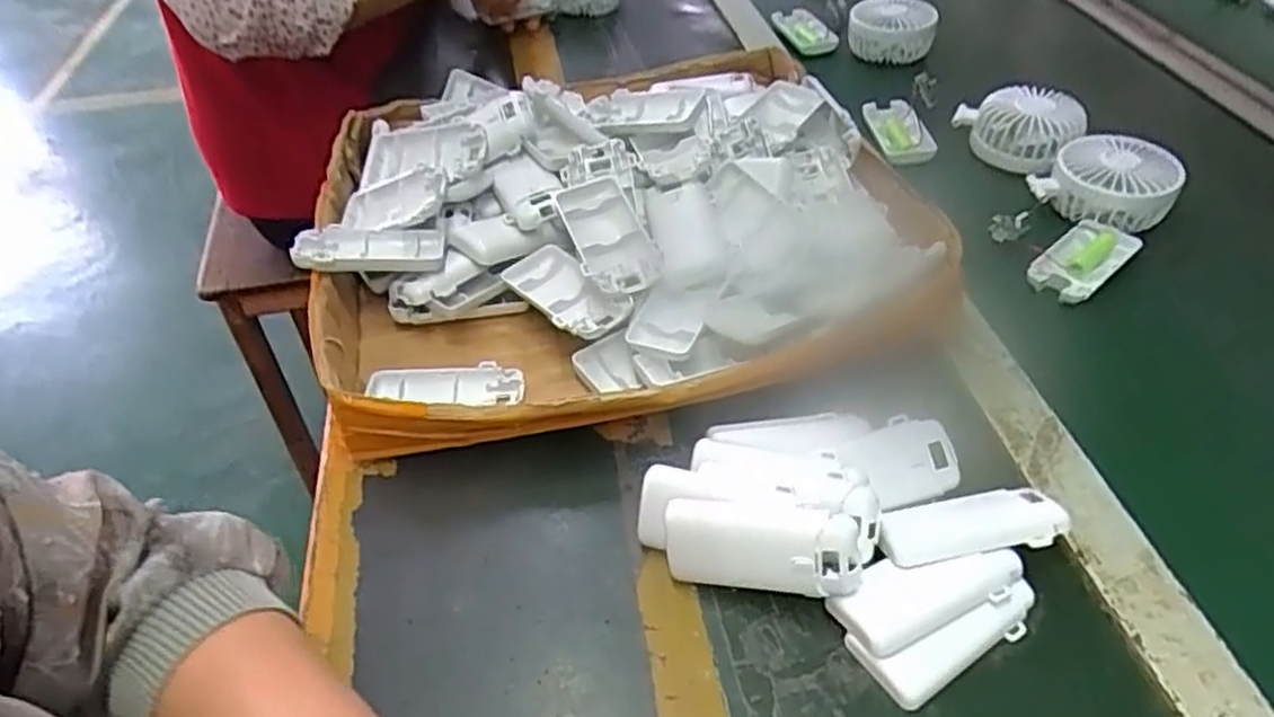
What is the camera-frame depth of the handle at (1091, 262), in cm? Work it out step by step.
Opposite edges: (1037, 291), (1107, 225)
Physical size parallel to the image plane ≈ 7.0 cm
Size in the image = sqrt((1107 - 1037)^2 + (291 - 225)^2) = 96 px
Focal length ≈ 810 px
Distance = focal length * physical size / size in the image = 810 * 7.0 / 96 = 59.1 cm
